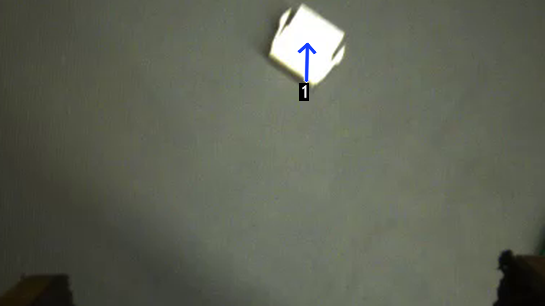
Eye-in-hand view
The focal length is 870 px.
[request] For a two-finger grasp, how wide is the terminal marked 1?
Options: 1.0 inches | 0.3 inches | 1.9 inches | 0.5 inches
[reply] 1.0 inches
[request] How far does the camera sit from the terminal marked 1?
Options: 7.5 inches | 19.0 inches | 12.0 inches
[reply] 12.0 inches
